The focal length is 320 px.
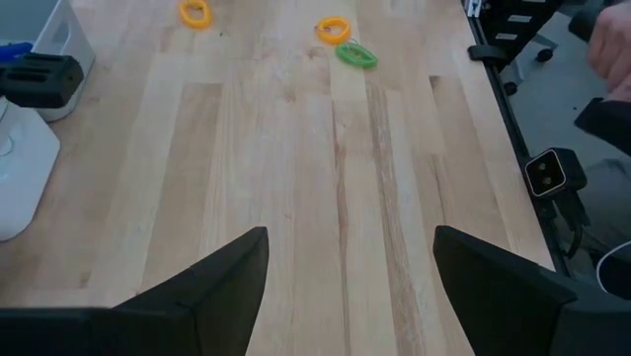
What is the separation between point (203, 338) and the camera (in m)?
0.06

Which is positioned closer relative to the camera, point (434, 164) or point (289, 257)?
point (289, 257)

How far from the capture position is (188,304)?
5.9cm

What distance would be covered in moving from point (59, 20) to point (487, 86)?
52.5 cm

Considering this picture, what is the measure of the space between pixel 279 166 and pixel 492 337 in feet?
0.98

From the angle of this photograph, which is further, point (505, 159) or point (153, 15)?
point (153, 15)

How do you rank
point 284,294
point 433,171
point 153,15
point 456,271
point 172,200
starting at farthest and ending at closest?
point 153,15 > point 433,171 > point 172,200 > point 284,294 > point 456,271

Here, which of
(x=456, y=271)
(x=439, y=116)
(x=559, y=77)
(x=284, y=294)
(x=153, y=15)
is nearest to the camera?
(x=456, y=271)

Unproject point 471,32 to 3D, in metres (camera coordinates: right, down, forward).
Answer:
(0.246, -0.230, 0.500)

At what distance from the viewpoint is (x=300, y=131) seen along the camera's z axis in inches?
15.10

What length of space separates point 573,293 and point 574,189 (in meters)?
0.35

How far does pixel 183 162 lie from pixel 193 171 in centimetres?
1.6

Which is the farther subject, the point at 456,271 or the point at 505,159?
the point at 505,159

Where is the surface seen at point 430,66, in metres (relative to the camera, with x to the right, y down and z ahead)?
(0.164, -0.159, 0.455)

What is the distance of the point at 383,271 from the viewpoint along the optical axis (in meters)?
0.32

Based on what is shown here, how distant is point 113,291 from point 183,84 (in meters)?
0.25

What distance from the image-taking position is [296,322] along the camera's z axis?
287 mm

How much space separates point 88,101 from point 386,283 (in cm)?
39.4

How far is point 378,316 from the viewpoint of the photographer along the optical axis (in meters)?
0.29

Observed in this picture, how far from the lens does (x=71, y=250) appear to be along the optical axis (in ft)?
0.98

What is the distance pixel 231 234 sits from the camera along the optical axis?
319 mm

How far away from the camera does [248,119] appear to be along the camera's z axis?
0.39 metres

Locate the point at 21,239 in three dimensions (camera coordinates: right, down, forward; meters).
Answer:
(-0.276, 0.058, 0.299)
